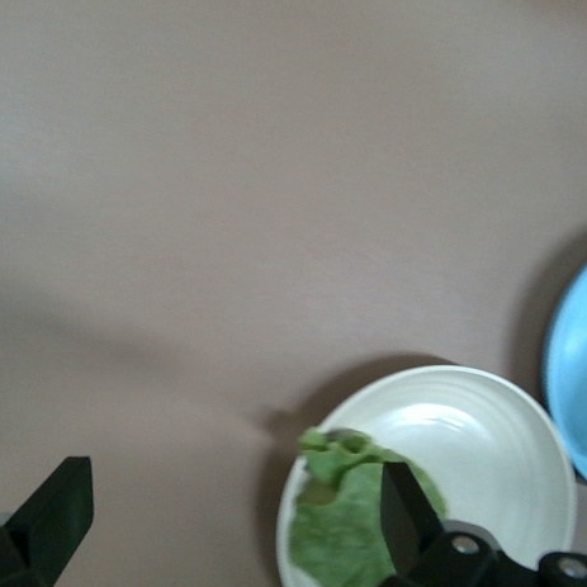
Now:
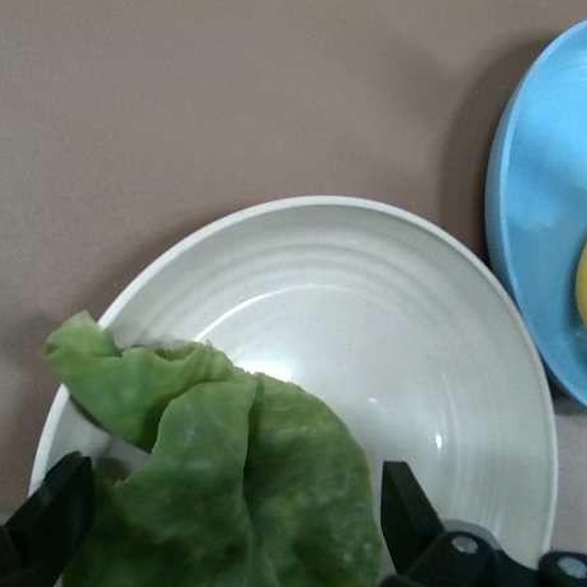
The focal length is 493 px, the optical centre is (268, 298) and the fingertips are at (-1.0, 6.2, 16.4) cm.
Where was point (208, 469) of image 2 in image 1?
[362, 503]
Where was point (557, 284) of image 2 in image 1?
out of view
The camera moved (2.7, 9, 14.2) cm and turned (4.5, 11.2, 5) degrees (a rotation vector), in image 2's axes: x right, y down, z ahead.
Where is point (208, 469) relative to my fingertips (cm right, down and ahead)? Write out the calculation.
Same point in image 1: (362, 503)
Lens distortion: small
Without the rotation = (362, 503) rotated by (-4.5, -11.2, -5) degrees = (286, 540)
Disparity in x = 286 - 208 = 78 px
Pixels from centre = 286 - 268 = 18 px
Depth = (focal length × move right - pixels from centre × move ahead) / disparity = (493 × 2.7 - 18 × 14.2) / 78 = (1331.1 - 255.6) / 78 = 1075.5 / 78 = 13.8 cm
Right of the camera = (x - centre x) × depth / focal length = (208 - 268) × 13.8 / 493 = -1.7 cm
Down from the camera = (y - centre y) × depth / focal length = (469 - 298) × 13.8 / 493 = 4.8 cm
Offset = (right, down, depth) - fingertips = (-1.7, 4.8, 13.8) - (-1.0, 6.2, 16.4) = (-0.7, -1.4, -2.6) cm
Between the fingers? maybe
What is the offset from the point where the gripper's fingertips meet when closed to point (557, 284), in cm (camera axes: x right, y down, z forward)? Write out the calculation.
Same point in image 1: out of view, so can't triangulate
Depth ≈ 23.4 cm
Right of the camera = (x - centre x) × depth / focal length = (557 - 268) × 23.4 / 493 = 13.7 cm
Down from the camera = (y - centre y) × depth / focal length = (284 - 298) × 23.4 / 493 = -0.7 cm
Offset = (right, down, depth) - fingertips = (13.7, -0.7, 23.4) - (-1.0, 6.2, 16.4) = (14.7, -6.9, 7.0) cm
Between the fingers? no
